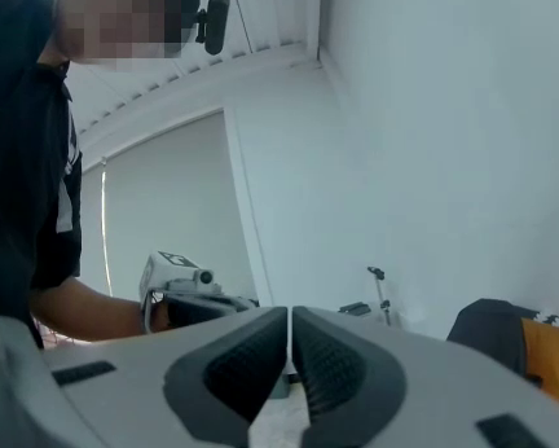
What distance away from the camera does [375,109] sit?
39.81 inches

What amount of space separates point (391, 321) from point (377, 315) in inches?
5.46

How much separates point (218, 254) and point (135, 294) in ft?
3.397

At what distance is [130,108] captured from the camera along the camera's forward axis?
5.228ft

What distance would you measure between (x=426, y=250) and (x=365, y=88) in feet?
3.493

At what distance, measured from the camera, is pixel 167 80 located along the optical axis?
152.5 centimetres

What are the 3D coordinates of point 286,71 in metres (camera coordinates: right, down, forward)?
(0.058, -1.417, 1.519)

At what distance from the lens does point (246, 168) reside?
1.457 metres

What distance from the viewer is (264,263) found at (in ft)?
4.508

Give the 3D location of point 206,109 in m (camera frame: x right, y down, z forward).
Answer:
(-0.730, -1.116, 1.676)

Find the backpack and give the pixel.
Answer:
(489, 334)

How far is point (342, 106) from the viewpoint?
138.1 cm

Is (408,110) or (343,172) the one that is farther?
(343,172)

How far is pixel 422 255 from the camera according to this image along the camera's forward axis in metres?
0.900

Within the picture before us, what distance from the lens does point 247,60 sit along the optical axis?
1.481 metres

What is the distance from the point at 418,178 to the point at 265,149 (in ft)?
3.549

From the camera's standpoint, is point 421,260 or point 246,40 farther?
point 246,40

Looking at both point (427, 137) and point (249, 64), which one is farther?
point (249, 64)
